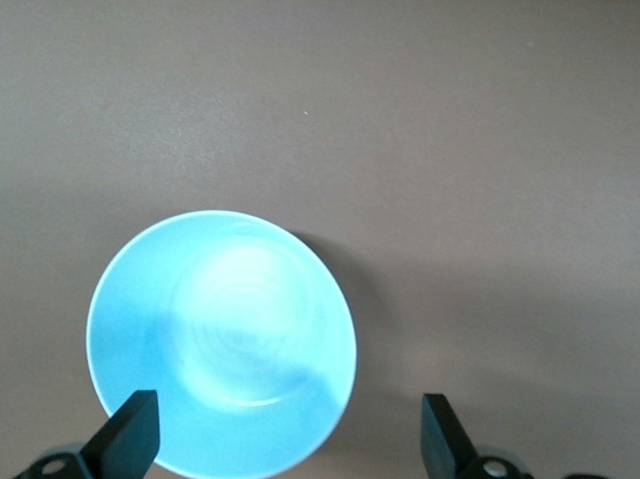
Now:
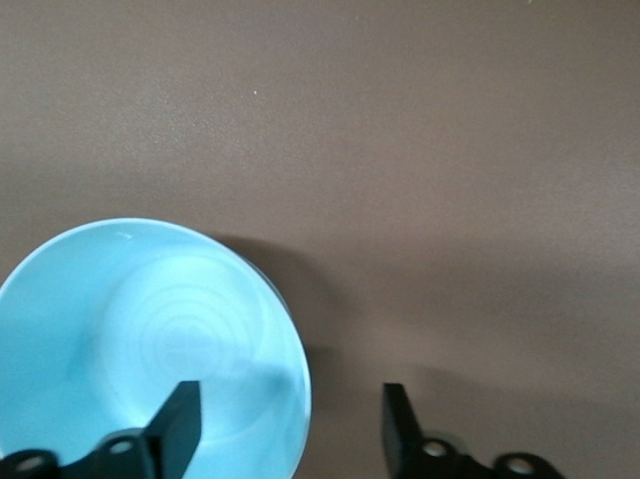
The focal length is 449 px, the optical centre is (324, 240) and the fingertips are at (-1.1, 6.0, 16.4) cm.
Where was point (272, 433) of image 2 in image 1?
[313, 397]
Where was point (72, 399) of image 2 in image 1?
[148, 364]
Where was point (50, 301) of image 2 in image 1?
[140, 282]
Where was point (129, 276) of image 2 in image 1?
[199, 262]
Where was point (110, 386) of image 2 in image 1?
[176, 355]
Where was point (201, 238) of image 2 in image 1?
[271, 228]
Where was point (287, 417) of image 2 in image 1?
[329, 380]
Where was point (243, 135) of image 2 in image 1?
[294, 147]
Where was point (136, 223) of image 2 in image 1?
[218, 215]
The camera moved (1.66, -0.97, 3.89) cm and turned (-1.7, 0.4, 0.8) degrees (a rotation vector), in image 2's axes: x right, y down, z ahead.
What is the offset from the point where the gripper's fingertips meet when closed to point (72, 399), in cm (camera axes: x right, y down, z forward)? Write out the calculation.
Same point in image 1: (148, 364)
Lens distortion: small
Corrected for the turn = (148, 364) rotated by (1.7, -0.4, -0.8) degrees = (147, 353)
Shift in x = 147 − 72 = 75 px
Pixels from centre = 147 − 324 = -177 px
Depth = (focal length × move right − pixels from centre × move ahead) / shift = (449 × 1.66 − (-177) × 3.89) / 75 = (745.34 − (-688.53)) / 75 = 1433.87 / 75 = 19.1 cm
Right of the camera ≈ -10.9 cm
Down from the camera ≈ 6.9 cm
Offset = (right, down, depth) − fingertips = (-10.9, 6.9, 19.1) − (-1.1, 6.0, 16.4) = (-9.8, 0.9, 2.7) cm
Between the fingers? no
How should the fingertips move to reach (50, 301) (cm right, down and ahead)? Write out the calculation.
Same point in image 1: (140, 282)
Lens distortion: small
Corrected for the turn = (140, 282) rotated by (1.7, -0.4, -0.8) degrees = (137, 271)
Shift in x = 137 − 50 = 87 px
Pixels from centre = 137 − 324 = -187 px
Depth = (focal length × move right − pixels from centre × move ahead) / shift = (449 × 1.66 − (-187) × 3.89) / 87 = (745.34 − (-727.43)) / 87 = 1472.77 / 87 = 16.9 cm
Right of the camera = (x − centre x) × depth / focal length = (50 − 324) × 16.9 / 449 = -10.3 cm
Down from the camera = (y − centre y) × depth / focal length = (301 − 240) × 16.9 / 449 = 2.3 cm
Offset = (right, down, depth) − fingertips = (-10.3, 2.3, 16.9) − (-1.1, 6.0, 16.4) = (-9.2, -3.7, 0.5) cm
Between the fingers? no
